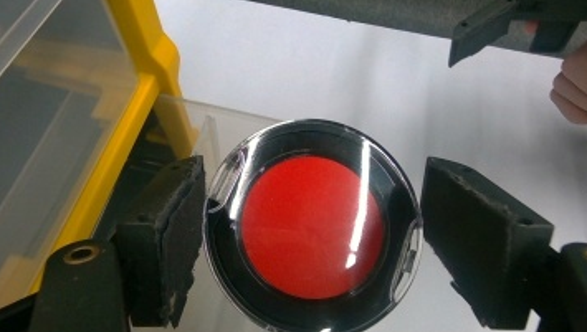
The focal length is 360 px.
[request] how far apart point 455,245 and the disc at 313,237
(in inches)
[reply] 1.3in
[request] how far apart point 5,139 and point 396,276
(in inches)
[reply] 4.5in
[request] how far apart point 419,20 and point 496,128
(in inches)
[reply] 39.9in
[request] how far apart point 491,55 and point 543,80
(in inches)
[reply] 2.0in
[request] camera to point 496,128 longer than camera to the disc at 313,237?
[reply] yes
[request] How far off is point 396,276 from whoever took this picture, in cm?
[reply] 8.4cm
